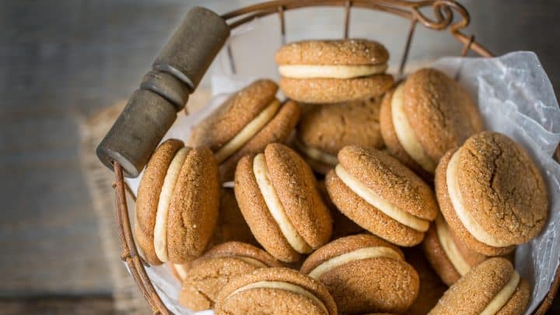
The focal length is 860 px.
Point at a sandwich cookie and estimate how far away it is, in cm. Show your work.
Pixel: (491, 194)
Edges: (466, 141), (516, 243)
Size in the image = sqrt((516 - 466)^2 + (243 - 141)^2) = 114 px
Real size ≈ 4.5 cm
Depth = focal length * real size / size in the image = 860 * 4.5 / 114 = 33.9 cm
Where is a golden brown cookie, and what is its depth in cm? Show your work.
Pixel: (177, 204)
Edges: (166, 261), (187, 148)
Size in the image = sqrt((187 - 166)^2 + (261 - 148)^2) = 115 px
Real size ≈ 4.5 cm
Depth = focal length * real size / size in the image = 860 * 4.5 / 115 = 33.7 cm
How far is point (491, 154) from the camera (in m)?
0.340
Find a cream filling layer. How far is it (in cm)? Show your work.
Pixel: (166, 204)
Edges: (158, 258), (180, 148)
Size in the image = sqrt((180 - 158)^2 + (258 - 148)^2) = 112 px
Real size ≈ 4.4 cm
Depth = focal length * real size / size in the image = 860 * 4.4 / 112 = 33.8 cm
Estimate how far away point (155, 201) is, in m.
0.334
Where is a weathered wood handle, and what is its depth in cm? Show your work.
Pixel: (164, 91)
Edges: (111, 167), (215, 15)
Size in the image = sqrt((215 - 111)^2 + (167 - 15)^2) = 184 px
Real size ≈ 7.5 cm
Depth = focal length * real size / size in the image = 860 * 7.5 / 184 = 35.1 cm
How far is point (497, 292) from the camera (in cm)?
32.4
